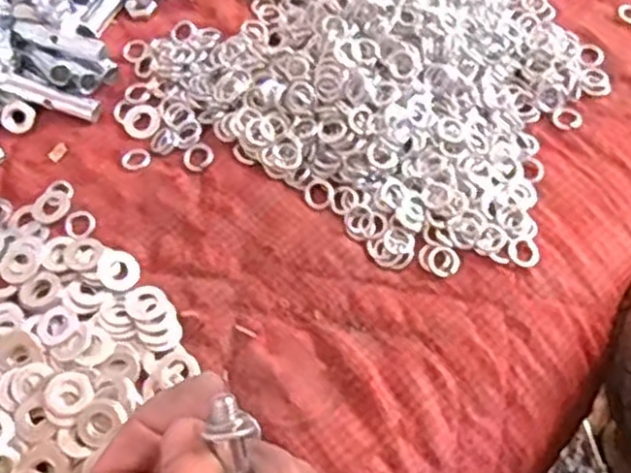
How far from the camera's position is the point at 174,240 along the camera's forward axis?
301 millimetres

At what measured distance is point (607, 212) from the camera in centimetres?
29.9

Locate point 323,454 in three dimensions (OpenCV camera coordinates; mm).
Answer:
(3, 78, 268)

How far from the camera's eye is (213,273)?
0.30m

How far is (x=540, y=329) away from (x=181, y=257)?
143mm

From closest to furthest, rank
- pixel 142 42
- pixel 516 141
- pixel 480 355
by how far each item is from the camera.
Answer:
pixel 480 355, pixel 516 141, pixel 142 42

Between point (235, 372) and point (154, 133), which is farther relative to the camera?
point (154, 133)

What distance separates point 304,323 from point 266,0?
0.16 meters

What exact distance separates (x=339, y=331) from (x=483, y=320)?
0.06 m

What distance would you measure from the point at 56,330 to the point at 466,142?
0.18 m

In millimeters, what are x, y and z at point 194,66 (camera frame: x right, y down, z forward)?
(-54, -76, 332)

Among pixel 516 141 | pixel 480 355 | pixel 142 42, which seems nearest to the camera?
pixel 480 355

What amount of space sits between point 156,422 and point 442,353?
109 mm

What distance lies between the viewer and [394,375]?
0.917ft

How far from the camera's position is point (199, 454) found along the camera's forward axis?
0.21 m

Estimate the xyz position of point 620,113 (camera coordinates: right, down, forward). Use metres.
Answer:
(0.132, -0.053, 0.316)

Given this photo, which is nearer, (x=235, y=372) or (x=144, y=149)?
(x=235, y=372)

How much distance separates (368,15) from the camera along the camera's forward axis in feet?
1.04

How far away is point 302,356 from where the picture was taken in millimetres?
285

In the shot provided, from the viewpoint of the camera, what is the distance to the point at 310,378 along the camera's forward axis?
0.924 feet

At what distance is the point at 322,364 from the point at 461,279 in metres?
0.06

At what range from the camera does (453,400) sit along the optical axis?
0.911ft
